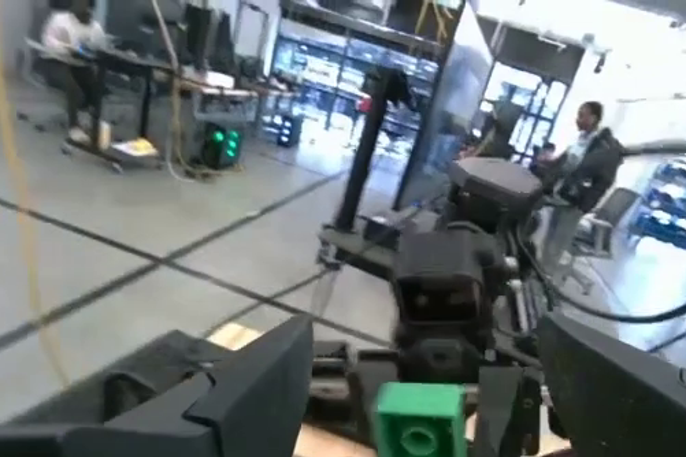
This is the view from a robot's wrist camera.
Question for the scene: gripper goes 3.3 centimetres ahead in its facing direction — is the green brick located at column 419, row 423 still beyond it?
Yes

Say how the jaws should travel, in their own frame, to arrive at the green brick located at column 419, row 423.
Right: 0.5 centimetres, down: 7.0 centimetres, forward: 4.6 centimetres

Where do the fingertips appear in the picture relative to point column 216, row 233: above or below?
Below

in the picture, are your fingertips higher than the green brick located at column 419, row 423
Yes

